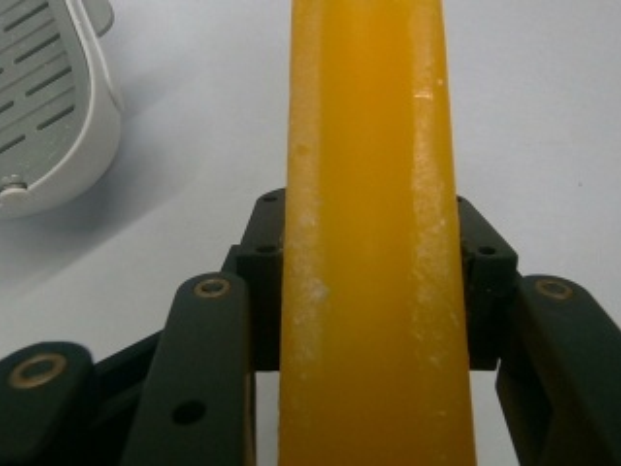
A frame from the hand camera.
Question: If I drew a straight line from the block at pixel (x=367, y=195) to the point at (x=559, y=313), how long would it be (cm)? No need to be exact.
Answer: Roughly 4 cm.

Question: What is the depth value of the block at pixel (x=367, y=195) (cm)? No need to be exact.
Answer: 8 cm.

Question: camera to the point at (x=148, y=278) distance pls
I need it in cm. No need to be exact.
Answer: About 19 cm.

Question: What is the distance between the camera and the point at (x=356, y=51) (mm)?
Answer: The depth is 83 mm.

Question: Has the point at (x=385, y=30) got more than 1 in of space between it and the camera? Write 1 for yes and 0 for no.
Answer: 1

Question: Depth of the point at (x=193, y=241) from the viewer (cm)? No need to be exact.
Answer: It's 20 cm away.

